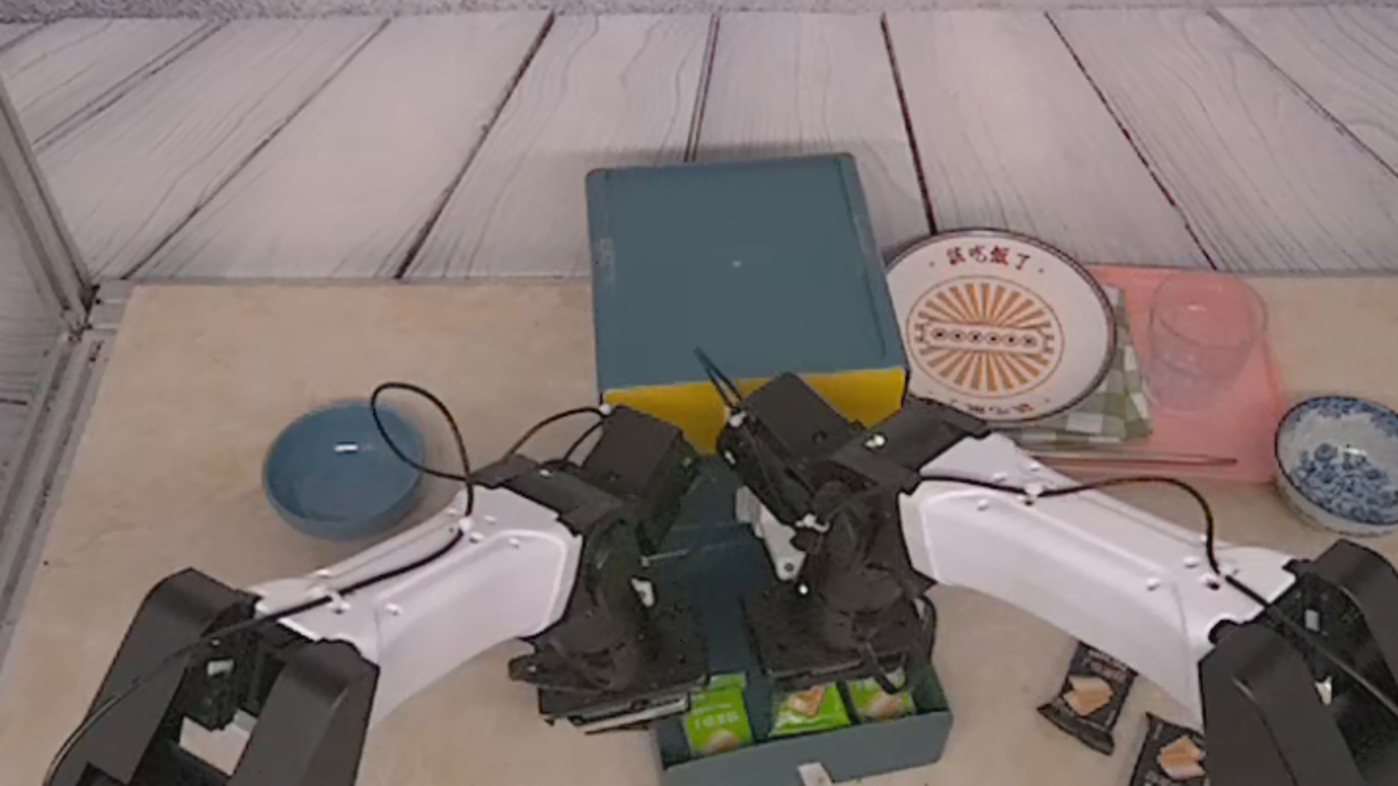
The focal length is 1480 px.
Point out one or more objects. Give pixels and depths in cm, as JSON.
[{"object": "clear glass cup", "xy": [1203, 327], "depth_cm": 114.5}, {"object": "blue white patterned bowl", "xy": [1332, 454], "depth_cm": 110.0}]
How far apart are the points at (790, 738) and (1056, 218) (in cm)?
53.7
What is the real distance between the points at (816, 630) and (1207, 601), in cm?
29.4
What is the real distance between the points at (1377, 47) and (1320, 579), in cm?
68.7
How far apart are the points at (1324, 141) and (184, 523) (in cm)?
92.8
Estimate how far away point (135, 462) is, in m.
1.136
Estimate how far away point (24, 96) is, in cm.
112.9
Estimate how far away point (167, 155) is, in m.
1.170
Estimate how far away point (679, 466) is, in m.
0.824
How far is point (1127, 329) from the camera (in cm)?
117.0
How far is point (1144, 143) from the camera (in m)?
1.172
